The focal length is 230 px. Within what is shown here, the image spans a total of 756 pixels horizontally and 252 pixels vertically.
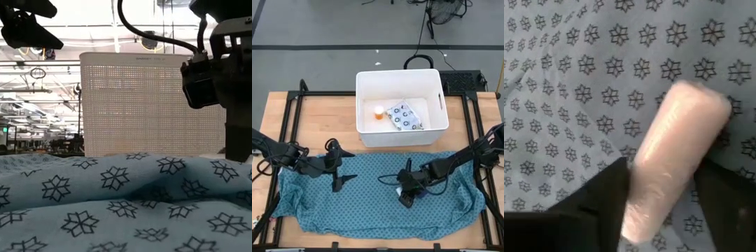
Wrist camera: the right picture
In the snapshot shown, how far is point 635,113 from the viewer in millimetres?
111

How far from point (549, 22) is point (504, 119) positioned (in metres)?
0.074

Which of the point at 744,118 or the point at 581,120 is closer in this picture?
the point at 744,118

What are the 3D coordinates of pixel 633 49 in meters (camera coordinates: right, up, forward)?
(0.002, 0.037, 0.111)

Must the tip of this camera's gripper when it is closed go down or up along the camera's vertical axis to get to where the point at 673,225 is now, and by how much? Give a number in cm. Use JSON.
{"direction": "down", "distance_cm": 2.9}

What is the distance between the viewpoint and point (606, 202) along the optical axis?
0.065 metres

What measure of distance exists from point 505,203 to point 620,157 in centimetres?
11.0

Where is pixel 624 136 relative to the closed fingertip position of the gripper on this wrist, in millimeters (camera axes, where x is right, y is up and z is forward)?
(-18, 14, 7)

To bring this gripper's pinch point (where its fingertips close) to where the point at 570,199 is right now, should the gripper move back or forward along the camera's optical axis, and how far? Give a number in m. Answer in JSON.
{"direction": "back", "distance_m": 0.043}

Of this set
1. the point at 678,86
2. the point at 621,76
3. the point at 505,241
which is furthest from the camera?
the point at 621,76

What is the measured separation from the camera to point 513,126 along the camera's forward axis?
160 millimetres

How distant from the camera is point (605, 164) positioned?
0.127 meters

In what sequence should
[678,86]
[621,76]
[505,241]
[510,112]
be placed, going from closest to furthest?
[505,241] → [678,86] → [621,76] → [510,112]

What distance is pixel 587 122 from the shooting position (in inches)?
5.11

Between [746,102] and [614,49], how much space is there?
6.7 centimetres

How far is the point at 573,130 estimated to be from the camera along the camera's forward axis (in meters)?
0.136

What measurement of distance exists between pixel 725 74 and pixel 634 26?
0.049 m

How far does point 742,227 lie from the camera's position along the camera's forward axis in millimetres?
65

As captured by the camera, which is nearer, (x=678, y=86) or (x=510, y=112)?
(x=678, y=86)

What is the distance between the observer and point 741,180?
0.076m

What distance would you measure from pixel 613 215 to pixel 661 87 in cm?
5.8

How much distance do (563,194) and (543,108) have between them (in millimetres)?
56

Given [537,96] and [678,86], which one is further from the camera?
[537,96]

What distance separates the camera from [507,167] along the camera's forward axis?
16.4 cm

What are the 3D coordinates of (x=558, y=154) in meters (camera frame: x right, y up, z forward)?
(-0.045, -0.018, 0.145)

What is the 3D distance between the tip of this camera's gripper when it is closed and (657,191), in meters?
0.021

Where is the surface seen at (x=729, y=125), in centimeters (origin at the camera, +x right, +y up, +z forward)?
(4.1, 0.0, 9.3)
